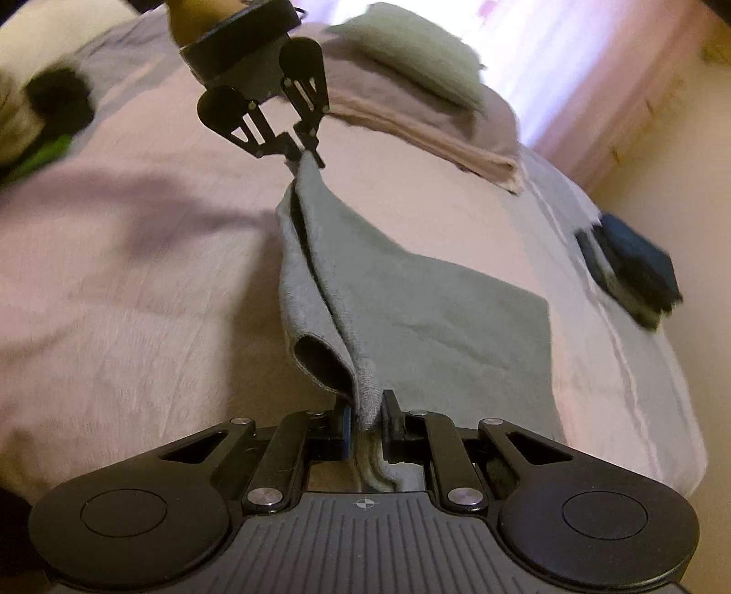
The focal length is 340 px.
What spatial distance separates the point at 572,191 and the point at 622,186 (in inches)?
44.04

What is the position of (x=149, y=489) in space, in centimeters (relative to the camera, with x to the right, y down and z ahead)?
(-4.1, 3.5, 5.1)

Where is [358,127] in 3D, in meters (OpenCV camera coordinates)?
(0.007, -0.415, 0.676)

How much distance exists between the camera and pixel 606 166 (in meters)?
1.635

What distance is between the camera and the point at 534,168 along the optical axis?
1.075 m

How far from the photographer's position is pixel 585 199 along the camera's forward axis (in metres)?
1.158

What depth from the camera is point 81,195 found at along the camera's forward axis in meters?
0.303

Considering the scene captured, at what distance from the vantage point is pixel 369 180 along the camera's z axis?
0.551 metres

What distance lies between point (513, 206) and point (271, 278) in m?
0.684

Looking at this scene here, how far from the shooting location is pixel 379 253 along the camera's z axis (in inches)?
16.73

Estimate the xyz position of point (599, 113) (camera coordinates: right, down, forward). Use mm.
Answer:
(1497, -1232, 1396)

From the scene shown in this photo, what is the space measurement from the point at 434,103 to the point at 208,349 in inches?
29.59

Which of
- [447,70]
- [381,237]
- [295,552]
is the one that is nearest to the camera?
[295,552]

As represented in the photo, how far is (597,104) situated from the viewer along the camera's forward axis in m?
1.360

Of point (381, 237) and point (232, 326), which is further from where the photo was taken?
point (381, 237)

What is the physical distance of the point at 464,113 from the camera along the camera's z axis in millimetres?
713

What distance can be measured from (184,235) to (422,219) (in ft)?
1.224

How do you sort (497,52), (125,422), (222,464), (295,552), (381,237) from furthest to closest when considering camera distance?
(497,52), (381,237), (125,422), (222,464), (295,552)

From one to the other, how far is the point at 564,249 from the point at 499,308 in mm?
499

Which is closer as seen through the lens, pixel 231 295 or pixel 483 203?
pixel 231 295

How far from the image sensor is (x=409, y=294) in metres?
0.399

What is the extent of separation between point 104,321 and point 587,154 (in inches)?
96.30

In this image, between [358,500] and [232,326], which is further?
[232,326]
